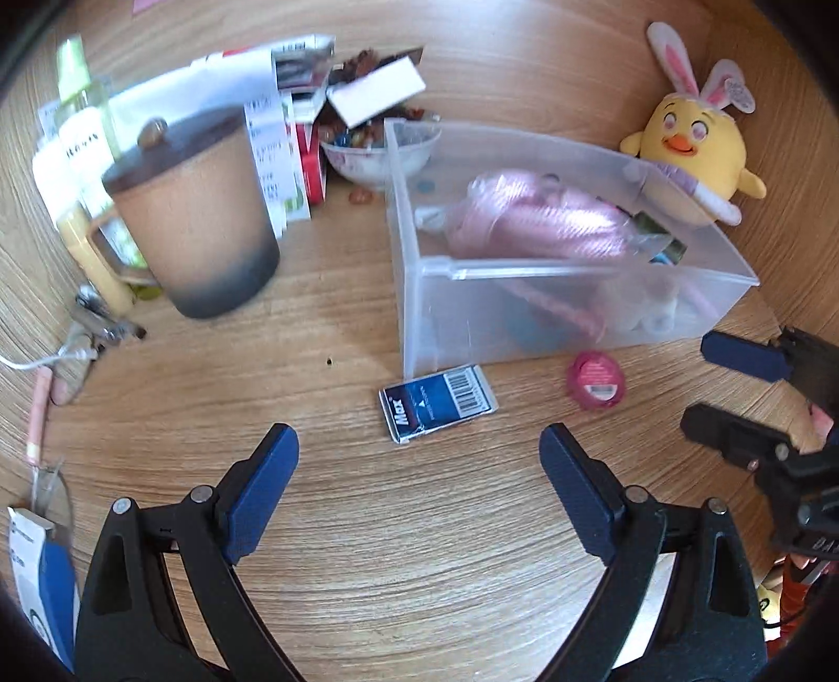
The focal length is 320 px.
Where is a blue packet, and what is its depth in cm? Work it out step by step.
Position in the image: (439, 404)
Edge pixels: (385, 419), (487, 382)
Size in the image = √((487 - 385)² + (419 - 382)²) = 109 px
Real size ≈ 5.4 cm
Depth = focal length × real size / size in the image = 320 × 5.4 / 109 = 15.9 cm
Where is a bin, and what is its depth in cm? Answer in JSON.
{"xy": [572, 271], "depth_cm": 10.9}
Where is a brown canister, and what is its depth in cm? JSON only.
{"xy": [197, 211], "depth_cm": 12.1}
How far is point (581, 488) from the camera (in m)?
0.07
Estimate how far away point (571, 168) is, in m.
0.23
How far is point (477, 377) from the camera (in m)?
0.16
